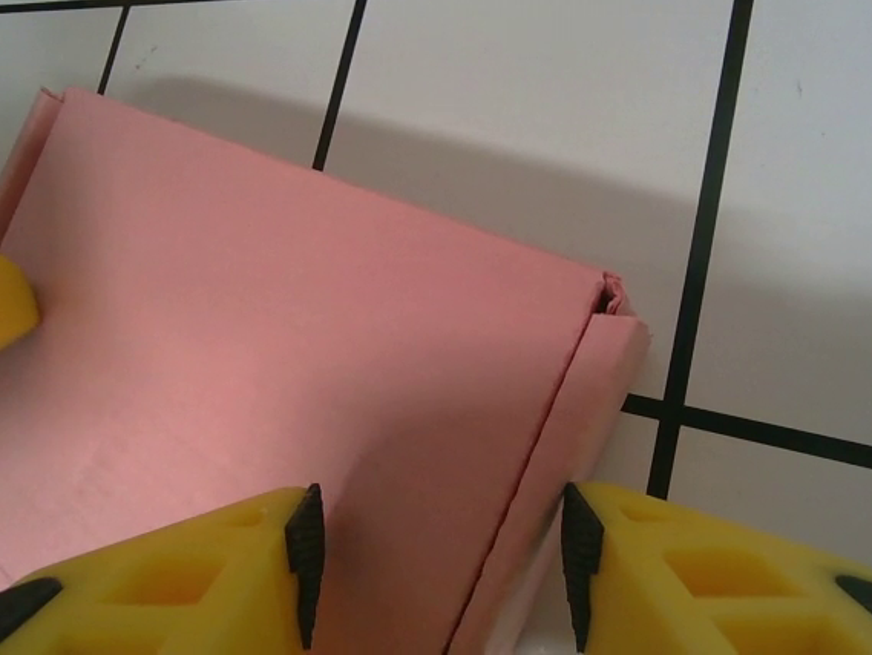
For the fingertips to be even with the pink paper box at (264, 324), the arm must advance 2.7 centimetres.
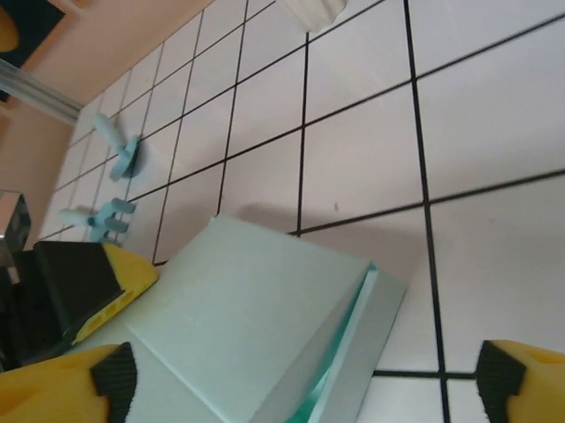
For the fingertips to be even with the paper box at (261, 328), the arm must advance 7.5 centimetres.
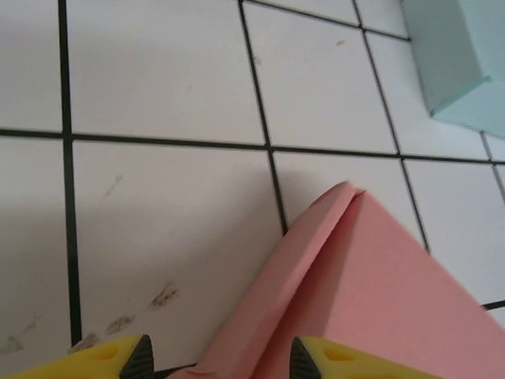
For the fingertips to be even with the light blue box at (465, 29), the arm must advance 20.4 centimetres.
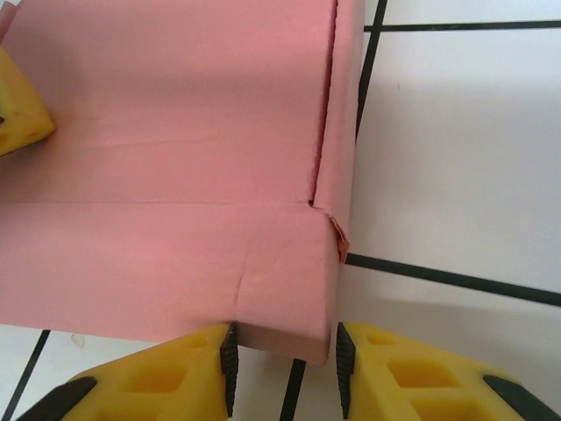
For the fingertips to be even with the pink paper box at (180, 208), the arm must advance 2.5 centimetres.
